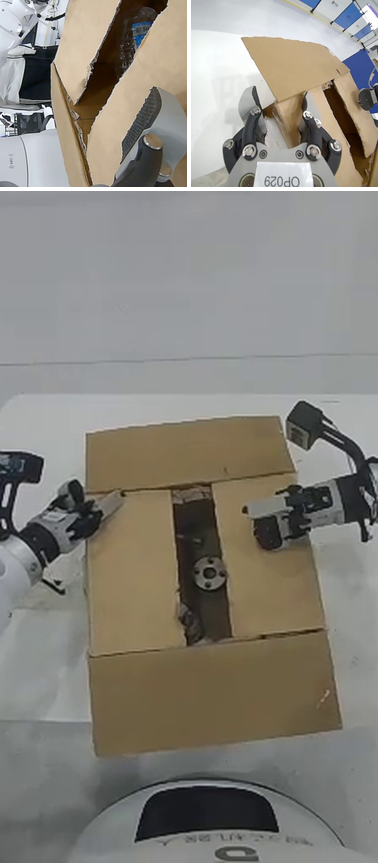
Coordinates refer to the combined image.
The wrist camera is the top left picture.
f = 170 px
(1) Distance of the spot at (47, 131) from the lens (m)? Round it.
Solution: 0.53m.
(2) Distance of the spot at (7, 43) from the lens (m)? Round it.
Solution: 0.39m.
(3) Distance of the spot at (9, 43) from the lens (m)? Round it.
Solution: 0.39m.
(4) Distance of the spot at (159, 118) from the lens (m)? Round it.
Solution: 0.09m.
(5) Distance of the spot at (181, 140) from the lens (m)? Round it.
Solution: 0.08m.
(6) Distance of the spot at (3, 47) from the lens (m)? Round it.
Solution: 0.40m.
